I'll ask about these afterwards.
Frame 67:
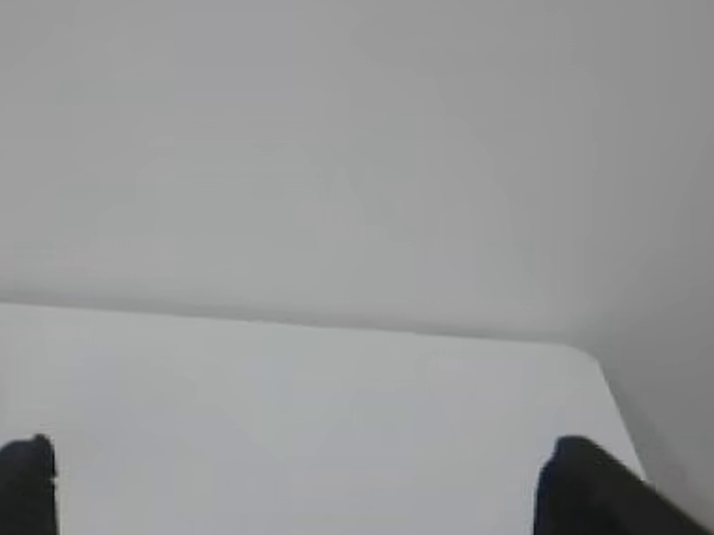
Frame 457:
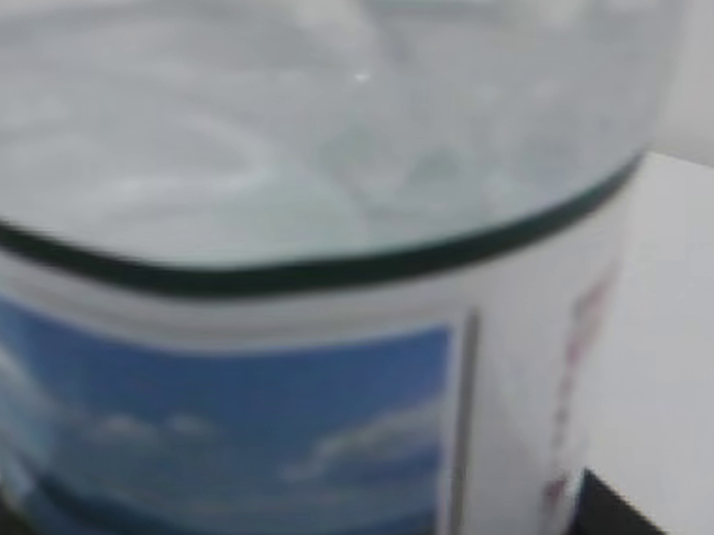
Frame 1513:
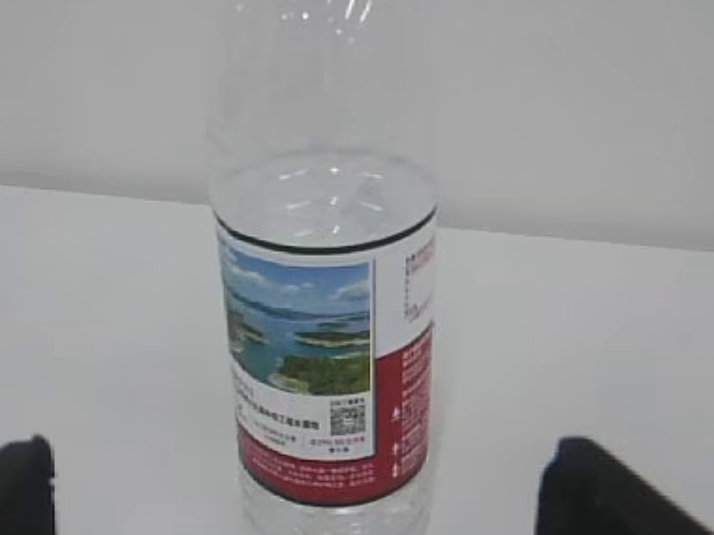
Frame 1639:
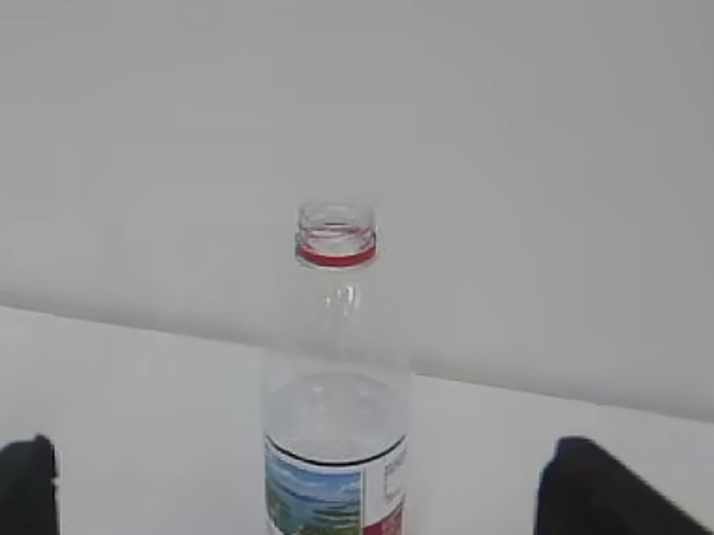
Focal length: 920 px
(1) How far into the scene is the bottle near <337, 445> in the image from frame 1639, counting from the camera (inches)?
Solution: Estimated at 14.5 in.
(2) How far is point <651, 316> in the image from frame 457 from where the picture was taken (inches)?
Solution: Close to 14.6 in.
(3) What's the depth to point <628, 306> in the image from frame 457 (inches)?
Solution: Maybe 14.8 in.
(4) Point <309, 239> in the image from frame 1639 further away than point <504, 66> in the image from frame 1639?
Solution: No.
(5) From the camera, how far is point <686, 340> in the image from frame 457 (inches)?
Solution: That's 14.1 in.
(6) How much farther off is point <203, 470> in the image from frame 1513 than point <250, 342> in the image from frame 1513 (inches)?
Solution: Looks like 3.5 in.
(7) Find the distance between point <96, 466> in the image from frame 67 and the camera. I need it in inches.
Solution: Its depth is about 21.9 in.
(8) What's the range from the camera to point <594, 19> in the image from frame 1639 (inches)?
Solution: 20.5 in or so.
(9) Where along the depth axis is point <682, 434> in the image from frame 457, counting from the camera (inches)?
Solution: Depth: 12.5 in.
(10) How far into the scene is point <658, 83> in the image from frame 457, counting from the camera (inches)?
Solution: Somewhere near 17.4 in.
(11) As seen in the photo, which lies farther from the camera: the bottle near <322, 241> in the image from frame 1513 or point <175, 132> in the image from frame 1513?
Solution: Point <175, 132> in the image from frame 1513 is the more distant one.
